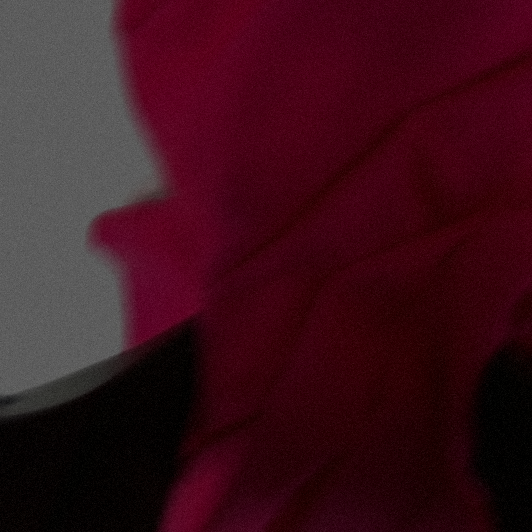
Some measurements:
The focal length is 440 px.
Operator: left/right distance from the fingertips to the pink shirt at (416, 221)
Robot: 2.3 centimeters to the right
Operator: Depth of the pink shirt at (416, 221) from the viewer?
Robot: 11.3 centimeters
